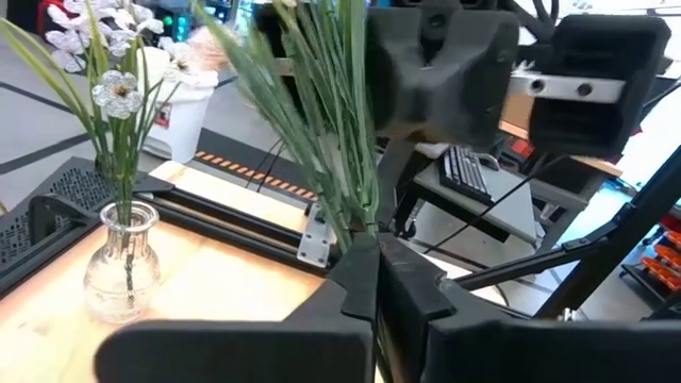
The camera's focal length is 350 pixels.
1. How far above or below the gripper's pointing line does the vase at x=121, y=281 sit in the in-hand camera? (in cm) Roughly is fine.
down by 15
2. Find the left/right offset of the vase at x=121, y=281 relative to the tips of the gripper. (in cm) Roughly is fine.
left by 24
3. Checking: how far is the vase at x=121, y=281 from my camera right now? (in cm) Roughly is fine.
36
